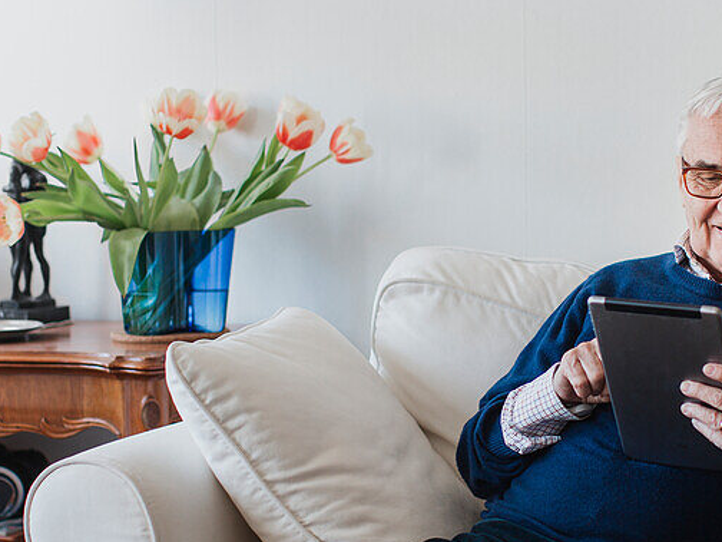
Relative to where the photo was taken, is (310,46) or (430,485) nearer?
(430,485)

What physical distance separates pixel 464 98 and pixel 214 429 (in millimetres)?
937

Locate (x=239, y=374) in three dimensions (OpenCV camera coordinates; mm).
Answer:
(-162, 140, 1944)

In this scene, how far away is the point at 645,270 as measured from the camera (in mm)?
2026

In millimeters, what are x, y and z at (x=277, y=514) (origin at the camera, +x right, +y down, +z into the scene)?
(-111, 323, 1908)

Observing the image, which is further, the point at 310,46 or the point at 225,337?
the point at 310,46

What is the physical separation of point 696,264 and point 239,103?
101 cm

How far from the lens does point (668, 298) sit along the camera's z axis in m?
1.97

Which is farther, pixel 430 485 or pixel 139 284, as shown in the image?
pixel 139 284

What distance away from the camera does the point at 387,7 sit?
8.67 feet

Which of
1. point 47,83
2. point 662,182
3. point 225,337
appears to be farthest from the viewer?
point 47,83

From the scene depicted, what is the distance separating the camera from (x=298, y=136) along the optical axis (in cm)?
249

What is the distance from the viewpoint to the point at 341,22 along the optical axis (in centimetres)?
268

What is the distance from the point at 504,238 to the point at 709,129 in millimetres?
664

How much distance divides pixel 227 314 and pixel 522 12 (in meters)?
0.78

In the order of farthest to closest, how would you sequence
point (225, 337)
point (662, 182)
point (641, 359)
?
point (662, 182), point (225, 337), point (641, 359)

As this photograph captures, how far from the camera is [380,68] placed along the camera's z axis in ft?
8.70

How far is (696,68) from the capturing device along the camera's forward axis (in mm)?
2407

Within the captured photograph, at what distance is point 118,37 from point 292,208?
495mm

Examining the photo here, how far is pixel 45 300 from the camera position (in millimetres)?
2812

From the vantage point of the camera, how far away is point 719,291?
1.95 meters

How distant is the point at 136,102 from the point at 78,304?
0.42 meters

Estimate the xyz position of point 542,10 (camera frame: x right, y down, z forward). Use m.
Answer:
(0.32, -0.46, 2.52)
